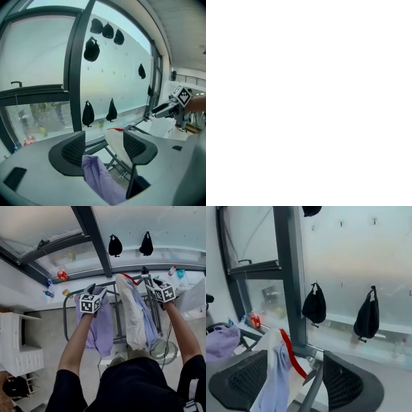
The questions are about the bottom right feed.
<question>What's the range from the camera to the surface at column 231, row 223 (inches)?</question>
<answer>24.4</answer>
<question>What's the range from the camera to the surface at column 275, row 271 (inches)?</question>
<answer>23.4</answer>
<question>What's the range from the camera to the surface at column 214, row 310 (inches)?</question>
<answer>34.6</answer>
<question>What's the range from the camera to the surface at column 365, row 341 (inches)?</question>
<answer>22.8</answer>
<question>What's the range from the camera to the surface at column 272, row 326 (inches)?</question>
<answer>40.6</answer>
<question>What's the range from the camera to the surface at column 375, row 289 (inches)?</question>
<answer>18.5</answer>
